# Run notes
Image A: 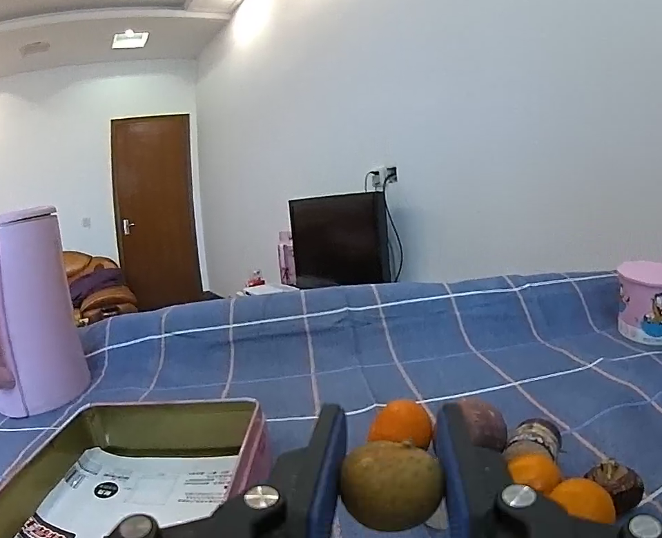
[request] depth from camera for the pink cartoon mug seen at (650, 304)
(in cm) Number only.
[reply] 37.7
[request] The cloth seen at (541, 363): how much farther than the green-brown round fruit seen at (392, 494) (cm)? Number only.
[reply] 29.4
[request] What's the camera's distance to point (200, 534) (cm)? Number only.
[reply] 7.0
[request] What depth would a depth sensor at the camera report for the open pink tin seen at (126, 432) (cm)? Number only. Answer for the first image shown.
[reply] 27.8
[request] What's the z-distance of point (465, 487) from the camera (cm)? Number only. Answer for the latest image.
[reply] 7.5
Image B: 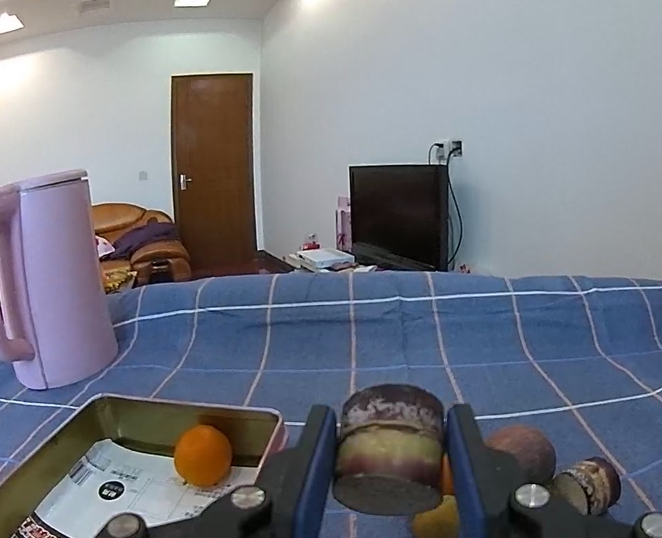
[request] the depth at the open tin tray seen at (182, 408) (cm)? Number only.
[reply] 25.1
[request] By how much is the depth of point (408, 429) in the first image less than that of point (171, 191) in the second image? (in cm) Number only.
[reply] 379.7
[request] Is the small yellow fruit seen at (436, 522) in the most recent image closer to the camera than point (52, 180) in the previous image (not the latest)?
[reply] Yes
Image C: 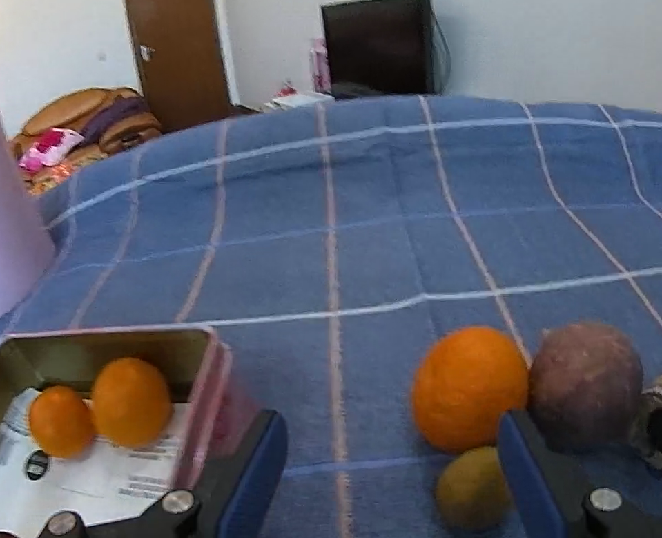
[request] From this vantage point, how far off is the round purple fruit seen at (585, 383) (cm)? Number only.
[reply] 11.0
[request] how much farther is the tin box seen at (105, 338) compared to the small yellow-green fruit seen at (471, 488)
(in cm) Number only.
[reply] 5.8
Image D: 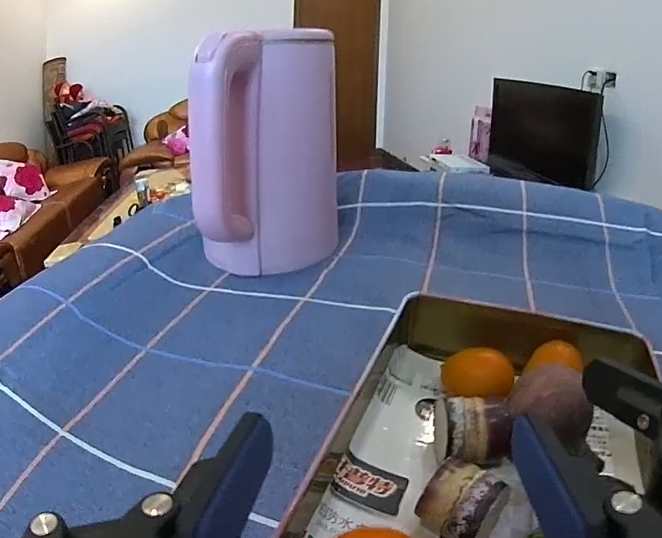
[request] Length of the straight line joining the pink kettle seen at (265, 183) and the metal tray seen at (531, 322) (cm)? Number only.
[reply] 23.0
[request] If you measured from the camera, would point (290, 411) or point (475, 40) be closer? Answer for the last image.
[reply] point (290, 411)
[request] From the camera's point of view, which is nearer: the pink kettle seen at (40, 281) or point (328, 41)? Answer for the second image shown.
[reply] pink kettle seen at (40, 281)
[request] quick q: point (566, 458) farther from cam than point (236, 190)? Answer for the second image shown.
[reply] No
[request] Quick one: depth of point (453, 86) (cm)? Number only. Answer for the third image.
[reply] 150.5
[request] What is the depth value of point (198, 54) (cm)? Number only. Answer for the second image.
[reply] 387.9
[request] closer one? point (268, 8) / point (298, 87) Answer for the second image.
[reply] point (298, 87)
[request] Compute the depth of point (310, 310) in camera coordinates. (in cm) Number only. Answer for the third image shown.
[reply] 22.6
